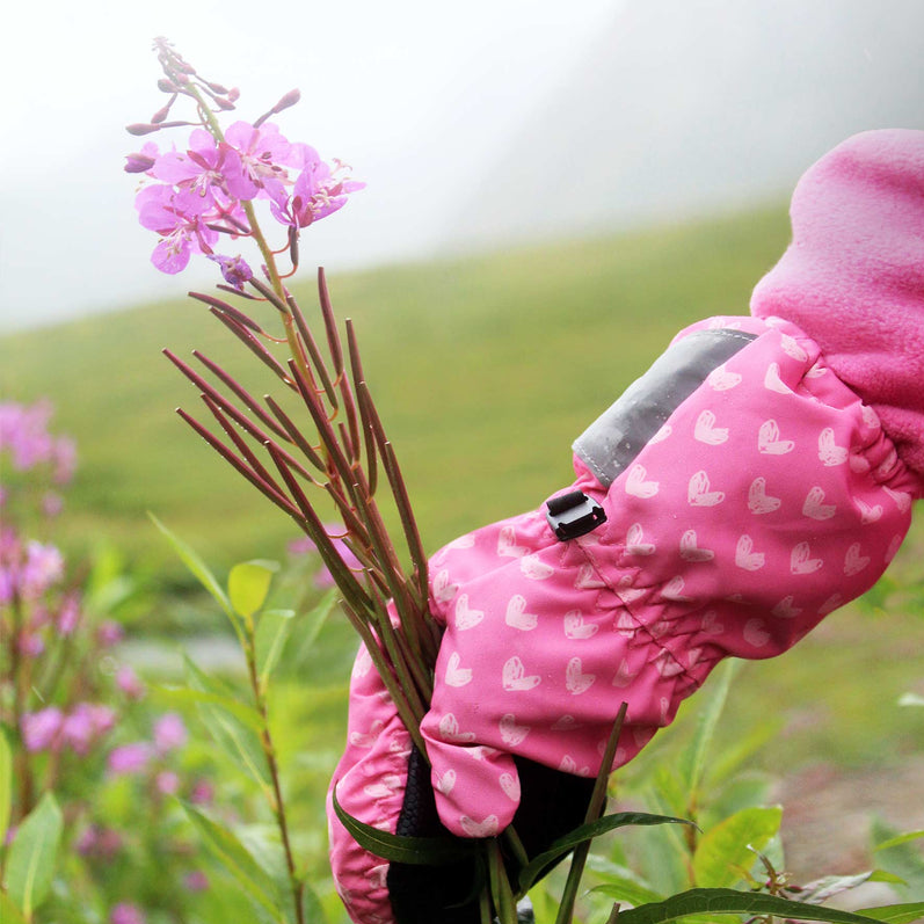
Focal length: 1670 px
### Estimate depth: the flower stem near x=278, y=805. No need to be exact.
roughly 59 centimetres

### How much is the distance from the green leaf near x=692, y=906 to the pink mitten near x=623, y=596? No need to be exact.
roughly 9 centimetres

